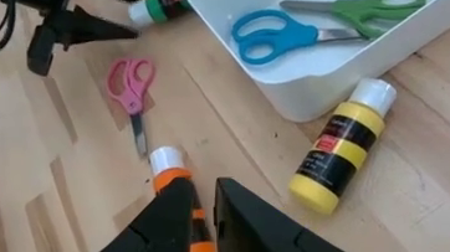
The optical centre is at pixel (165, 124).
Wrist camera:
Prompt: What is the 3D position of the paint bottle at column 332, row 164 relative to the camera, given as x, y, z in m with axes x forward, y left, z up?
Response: (0.268, -0.111, -0.026)

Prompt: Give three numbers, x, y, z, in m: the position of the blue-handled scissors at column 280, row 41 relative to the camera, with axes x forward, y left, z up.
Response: (0.351, -0.100, 0.073)

